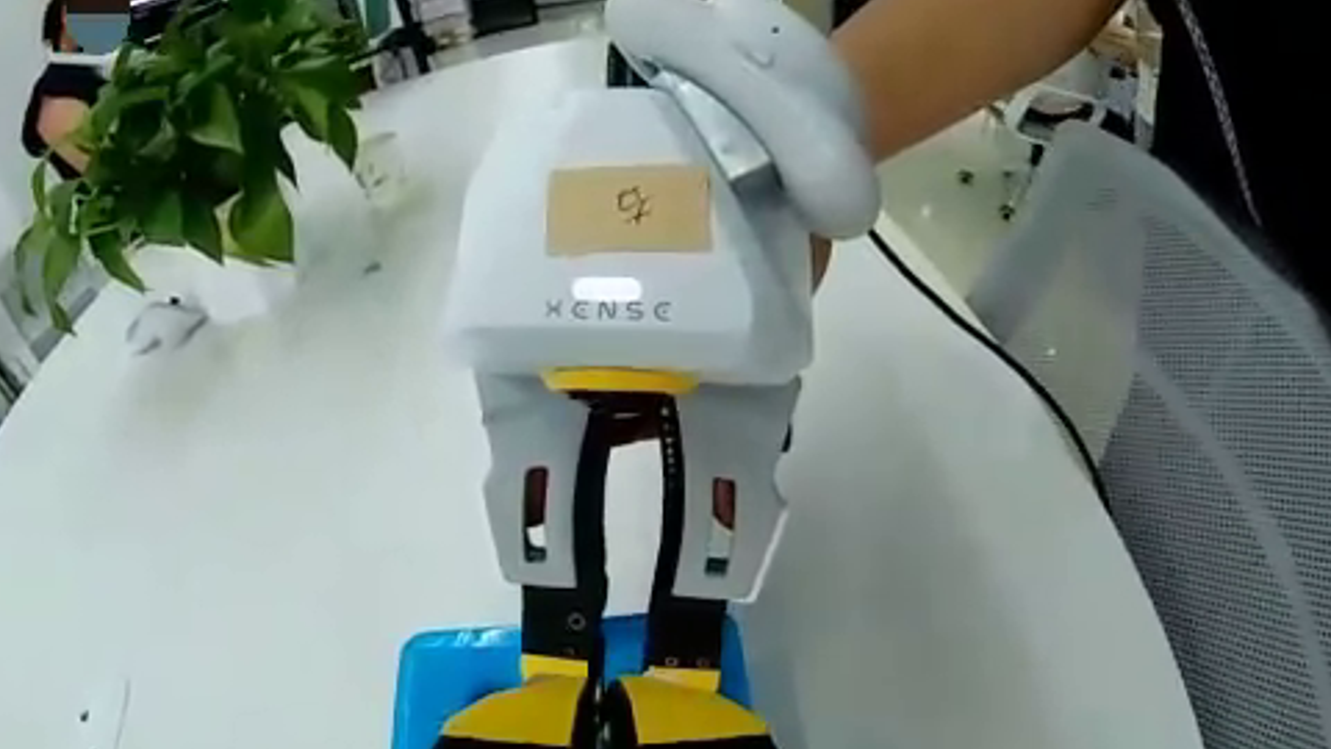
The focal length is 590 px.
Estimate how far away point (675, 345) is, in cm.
8.9
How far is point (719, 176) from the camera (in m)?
0.089
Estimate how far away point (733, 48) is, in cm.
8.1
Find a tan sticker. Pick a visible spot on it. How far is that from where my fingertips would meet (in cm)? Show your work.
Where the fingertips would meet: pixel (617, 686), depth: about 11.6 cm
Tan sticker: pixel (608, 209), depth: about 8.7 cm
Ahead = object depth - fingertip depth = 8.7 - 11.6 = -2.9 cm
Right of the fingertips: about -0.2 cm
Down from the fingertips: about -9.0 cm
Straight-line distance = sqrt(ahead^2 + right^2 + down^2) = sqrt((-2.9)^2 + (-0.2)^2 + (-9.0)^2) = 9.5 cm
